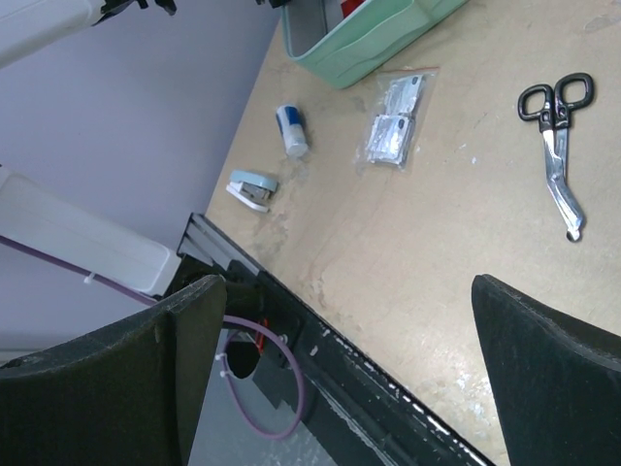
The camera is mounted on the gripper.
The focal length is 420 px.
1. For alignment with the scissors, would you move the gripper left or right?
Right, judging by the image.
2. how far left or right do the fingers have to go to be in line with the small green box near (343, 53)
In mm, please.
Approximately 9 mm left.
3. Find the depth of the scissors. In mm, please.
Close to 361 mm.
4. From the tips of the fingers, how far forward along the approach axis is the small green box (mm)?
About 394 mm.
